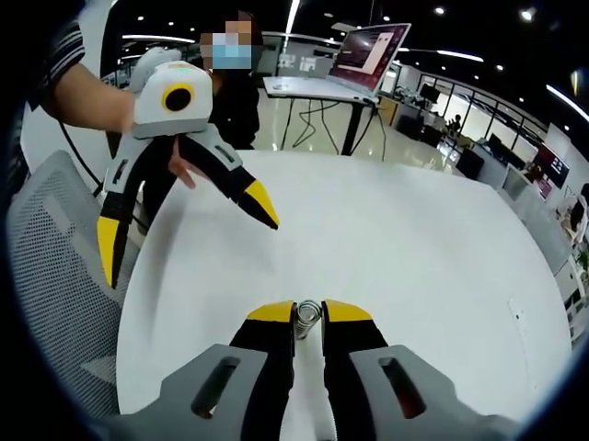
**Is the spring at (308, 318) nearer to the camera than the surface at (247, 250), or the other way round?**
the spring at (308, 318)

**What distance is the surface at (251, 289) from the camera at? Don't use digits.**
eighteen centimetres

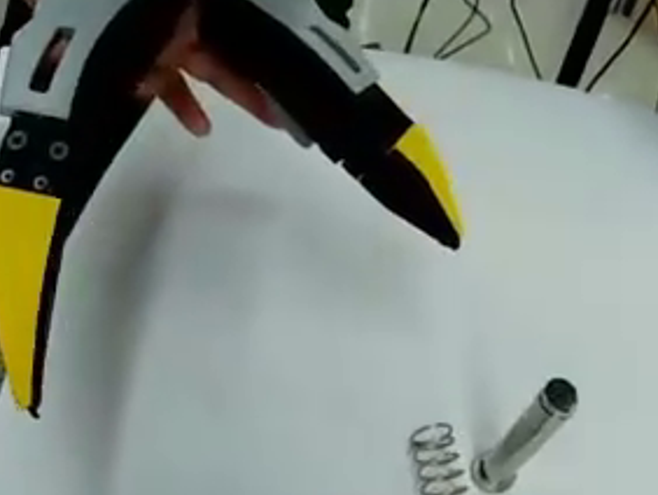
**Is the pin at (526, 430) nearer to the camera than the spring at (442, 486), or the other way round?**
the pin

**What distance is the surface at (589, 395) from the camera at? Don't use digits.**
eighteen centimetres

